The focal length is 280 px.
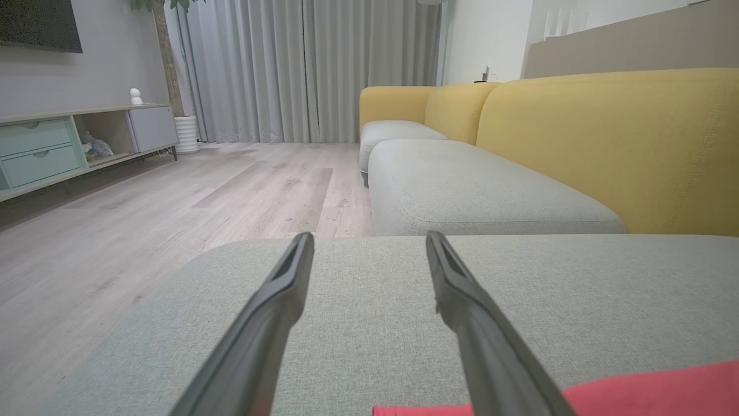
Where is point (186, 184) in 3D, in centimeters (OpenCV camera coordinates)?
(-125.5, -24.6, 192.3)

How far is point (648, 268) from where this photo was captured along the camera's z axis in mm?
352

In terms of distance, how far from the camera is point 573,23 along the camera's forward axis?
1.522m

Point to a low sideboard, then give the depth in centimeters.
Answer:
[57,144], 145.7 centimeters

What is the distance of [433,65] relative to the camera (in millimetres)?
3399

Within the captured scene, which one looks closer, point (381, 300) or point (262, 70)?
point (381, 300)

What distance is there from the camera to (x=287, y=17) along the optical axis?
308.8 cm

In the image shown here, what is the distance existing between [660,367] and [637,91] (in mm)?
781

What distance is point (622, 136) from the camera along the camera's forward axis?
707mm

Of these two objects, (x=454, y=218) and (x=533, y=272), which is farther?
(x=454, y=218)

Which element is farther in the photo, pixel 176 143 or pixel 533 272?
pixel 176 143

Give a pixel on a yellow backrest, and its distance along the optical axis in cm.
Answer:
[605, 144], 75.4 cm

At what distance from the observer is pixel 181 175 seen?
211.0cm

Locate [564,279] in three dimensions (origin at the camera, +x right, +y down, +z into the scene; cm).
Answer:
(23.2, 7.1, 32.9)

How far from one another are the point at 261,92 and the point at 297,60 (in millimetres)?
568

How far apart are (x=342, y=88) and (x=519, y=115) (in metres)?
2.700

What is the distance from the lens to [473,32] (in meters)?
2.333

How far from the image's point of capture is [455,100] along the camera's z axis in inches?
75.33

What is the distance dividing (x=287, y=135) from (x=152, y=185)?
6.361ft
